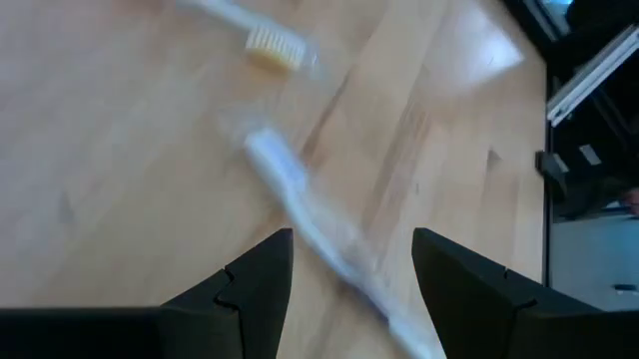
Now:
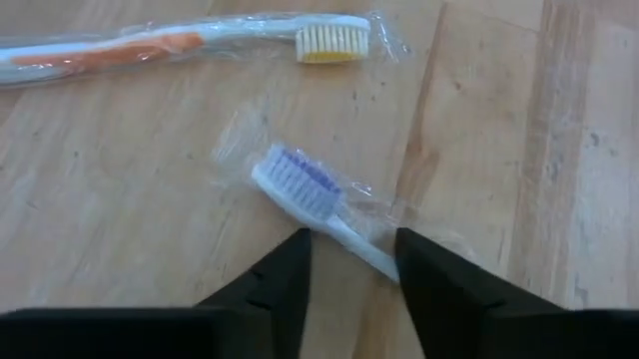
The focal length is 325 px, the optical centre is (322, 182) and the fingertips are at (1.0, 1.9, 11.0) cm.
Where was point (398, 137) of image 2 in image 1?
[301, 135]
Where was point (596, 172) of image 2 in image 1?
[415, 208]
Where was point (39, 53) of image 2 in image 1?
out of view
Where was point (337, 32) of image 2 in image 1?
[283, 42]
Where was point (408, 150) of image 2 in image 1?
[305, 147]
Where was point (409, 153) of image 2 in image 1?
[306, 149]
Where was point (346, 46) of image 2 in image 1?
[286, 55]
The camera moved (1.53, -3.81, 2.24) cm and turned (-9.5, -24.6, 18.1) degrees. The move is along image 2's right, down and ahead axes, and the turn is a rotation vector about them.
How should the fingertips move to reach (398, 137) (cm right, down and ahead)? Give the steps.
In image 1: (301, 135)
Lens distortion: small
With the camera's turn undone = (301, 135) rotated by (9.5, 24.6, -18.1) degrees = (421, 60)
Parallax in y = 60 − 137 = -77 px
Pixels from centre = 60 − 182 = -122 px
Depth = (focal length × move down − pixels from centre × move ahead) / parallax = (325 × (-3.81) − (-122) × 2.24) / (-77) = (-1238.25 − (-273.28)) / (-77) = -964.97 / (-77) = 12.5 cm
Right of the camera = (x − centre x) × depth / focal length = (398 − 322) × 12.5 / 325 = 2.9 cm
Down from the camera = (y − centre y) × depth / focal length = (137 − 182) × 12.5 / 325 = -1.7 cm
From the fingertips = (right, down, depth) − fingertips = (2.9, -1.7, 12.5) − (1.0, 1.9, 11.0) = (1.9, -3.6, 1.5) cm
Between the fingers? no
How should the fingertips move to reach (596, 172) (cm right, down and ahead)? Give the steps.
In image 1: (415, 208)
Lens distortion: small
With the camera's turn undone = (415, 208) rotated by (9.5, 24.6, -18.1) degrees = (595, 89)
Parallax in y = 89 − 172 = -83 px
Pixels from centre = 89 − 182 = -93 px
Depth = (focal length × move down − pixels from centre × move ahead) / parallax = (325 × (-3.81) − (-93) × 2.24) / (-83) = (-1238.25 − (-208.32)) / (-83) = -1029.93 / (-83) = 12.4 cm
Right of the camera = (x − centre x) × depth / focal length = (596 − 322) × 12.4 / 325 = 10.5 cm
Down from the camera = (y − centre y) × depth / focal length = (172 − 182) × 12.4 / 325 = -0.4 cm
From the fingertips = (right, down, depth) − fingertips = (10.5, -0.4, 12.4) − (1.0, 1.9, 11.0) = (9.5, -2.3, 1.4) cm
Between the fingers? no
